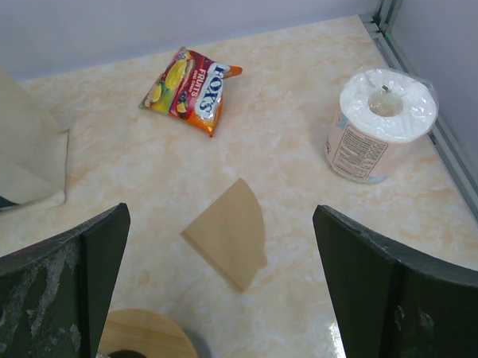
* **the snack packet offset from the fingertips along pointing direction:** 33 cm
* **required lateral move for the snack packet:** left
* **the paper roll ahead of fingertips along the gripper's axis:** 20 cm
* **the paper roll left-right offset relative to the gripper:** 19 cm right
